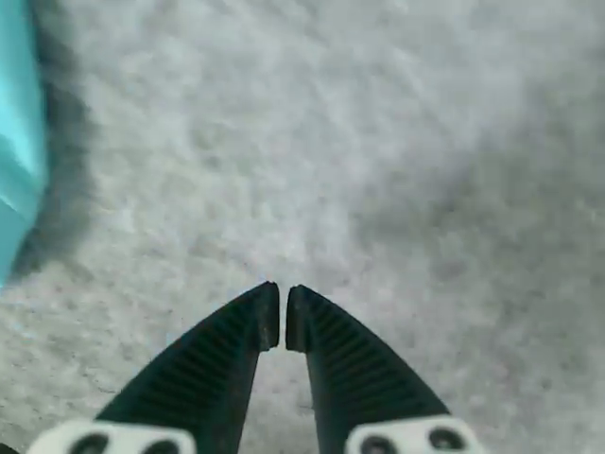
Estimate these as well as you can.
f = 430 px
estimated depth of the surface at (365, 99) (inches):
5.1
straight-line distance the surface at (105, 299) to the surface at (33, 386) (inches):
2.9
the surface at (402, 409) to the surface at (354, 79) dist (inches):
3.6
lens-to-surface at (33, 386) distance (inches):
8.0
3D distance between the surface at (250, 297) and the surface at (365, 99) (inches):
2.7
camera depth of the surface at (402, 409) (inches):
3.3
